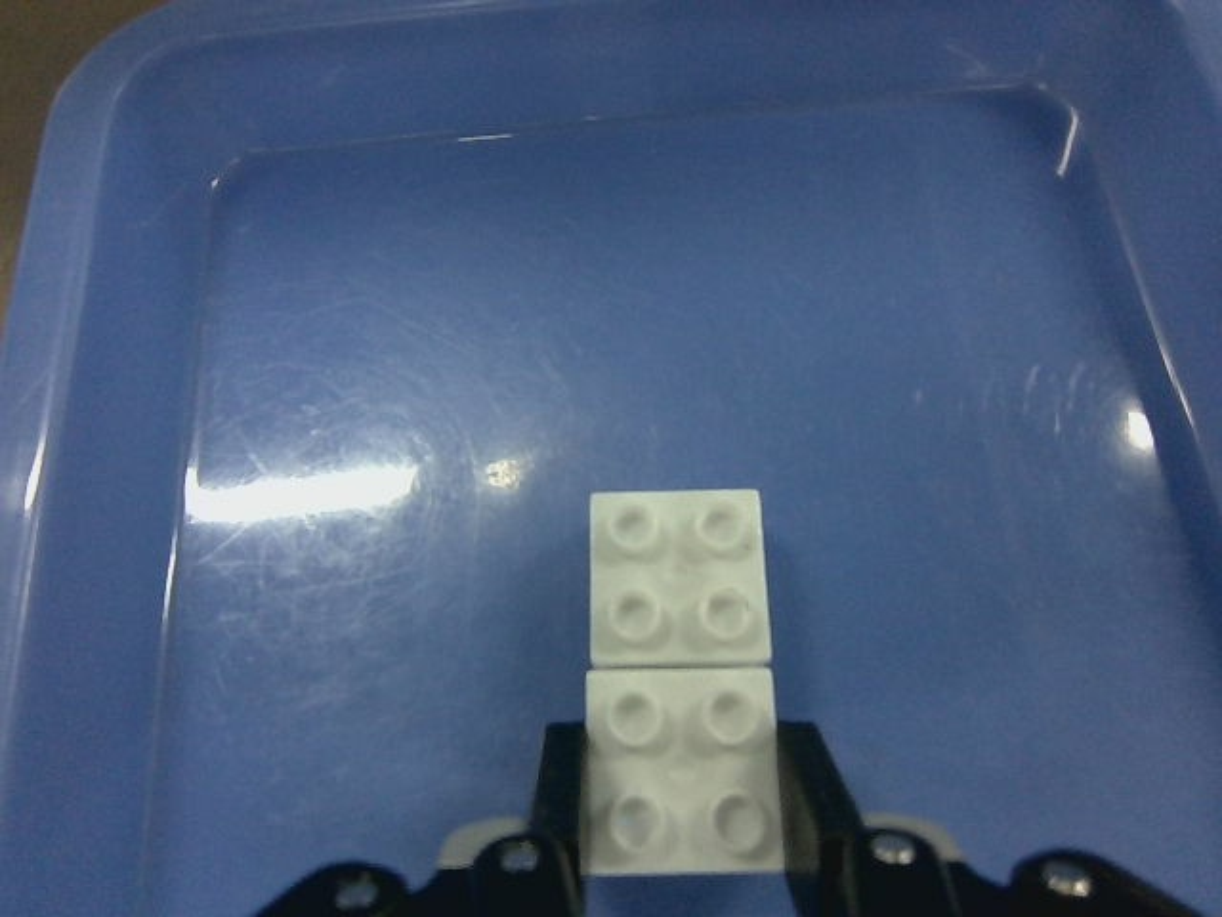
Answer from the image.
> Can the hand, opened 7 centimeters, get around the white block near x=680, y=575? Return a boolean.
true
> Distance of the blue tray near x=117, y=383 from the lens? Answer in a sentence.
The camera sees the blue tray near x=117, y=383 at a depth of 18.3 centimeters.
